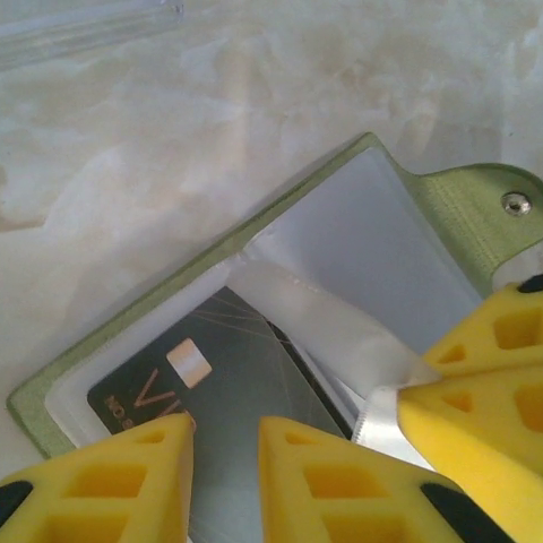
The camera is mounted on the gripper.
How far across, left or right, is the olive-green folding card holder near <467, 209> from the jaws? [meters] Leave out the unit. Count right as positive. 0.097
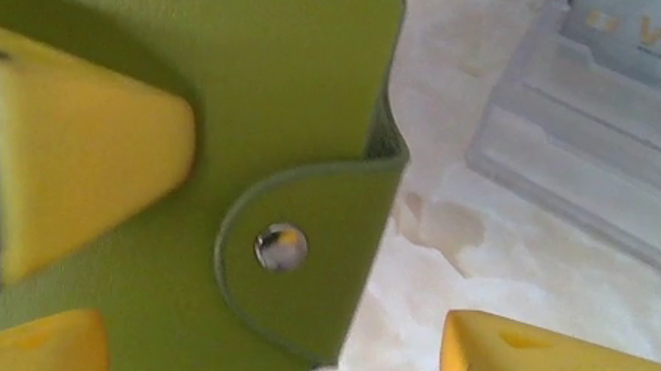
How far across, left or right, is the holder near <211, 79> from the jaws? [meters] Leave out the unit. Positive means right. -0.011
